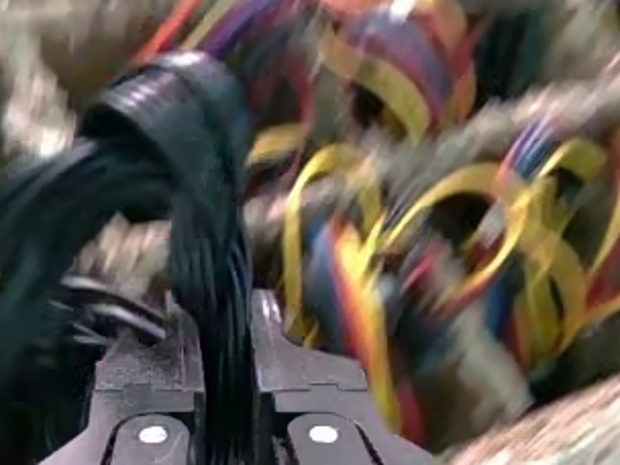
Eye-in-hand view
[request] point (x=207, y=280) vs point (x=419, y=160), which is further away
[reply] point (x=419, y=160)
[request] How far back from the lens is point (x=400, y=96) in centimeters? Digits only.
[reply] 25.7
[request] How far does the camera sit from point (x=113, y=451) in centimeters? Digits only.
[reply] 10.8
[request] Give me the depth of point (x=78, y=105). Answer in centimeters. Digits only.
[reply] 25.8
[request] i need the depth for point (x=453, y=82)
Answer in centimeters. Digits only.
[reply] 26.1
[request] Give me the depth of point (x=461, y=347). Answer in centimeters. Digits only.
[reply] 24.9
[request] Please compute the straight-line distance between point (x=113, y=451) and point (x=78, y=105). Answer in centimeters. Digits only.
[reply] 16.9
